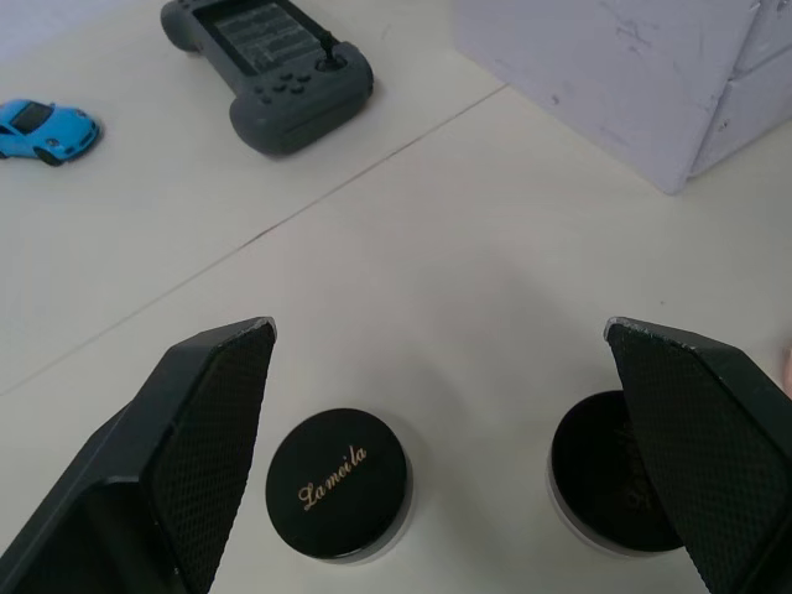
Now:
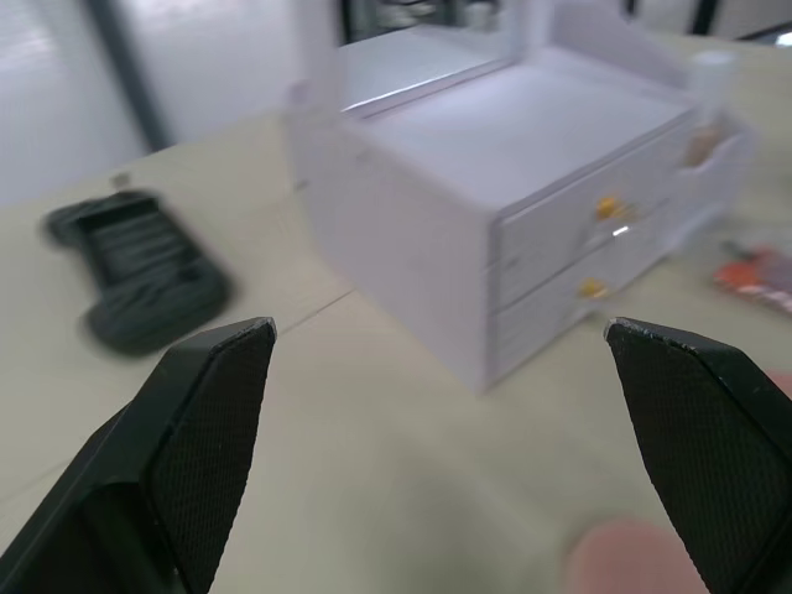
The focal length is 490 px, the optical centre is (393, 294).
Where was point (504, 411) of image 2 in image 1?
[698, 210]
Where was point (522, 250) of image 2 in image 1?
out of view
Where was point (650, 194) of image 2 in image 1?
out of view
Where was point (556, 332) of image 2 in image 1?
[773, 122]
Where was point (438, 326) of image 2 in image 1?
[633, 109]
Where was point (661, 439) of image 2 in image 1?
on the gripper
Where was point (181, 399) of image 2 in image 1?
on the gripper
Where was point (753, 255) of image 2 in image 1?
out of view
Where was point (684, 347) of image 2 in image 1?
on the gripper
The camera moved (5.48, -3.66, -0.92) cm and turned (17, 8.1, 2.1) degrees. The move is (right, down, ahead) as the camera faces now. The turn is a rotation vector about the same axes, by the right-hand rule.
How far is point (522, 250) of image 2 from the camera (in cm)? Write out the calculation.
Match in image 1: out of view, so can't triangulate
Depth by eye ≈ 21.9 cm
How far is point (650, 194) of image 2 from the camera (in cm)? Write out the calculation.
Match in image 1: out of view, so can't triangulate
Depth by eye ≈ 27.6 cm
